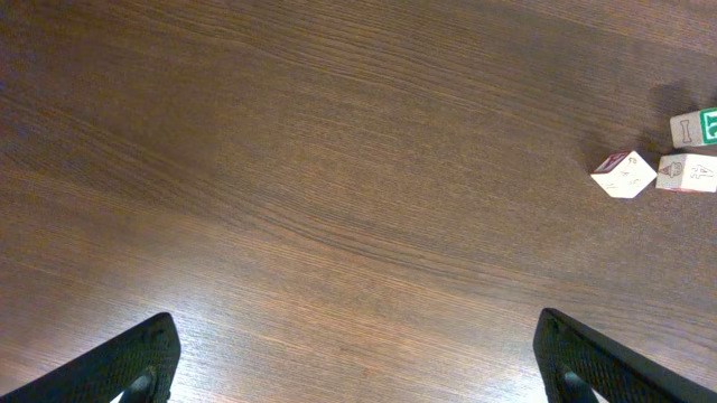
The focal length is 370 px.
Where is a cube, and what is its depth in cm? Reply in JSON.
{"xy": [692, 127], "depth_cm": 31.6}
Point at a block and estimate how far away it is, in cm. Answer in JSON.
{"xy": [623, 174], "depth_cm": 31.3}
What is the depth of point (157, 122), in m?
0.36
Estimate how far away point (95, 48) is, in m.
0.36
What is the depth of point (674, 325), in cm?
34.5
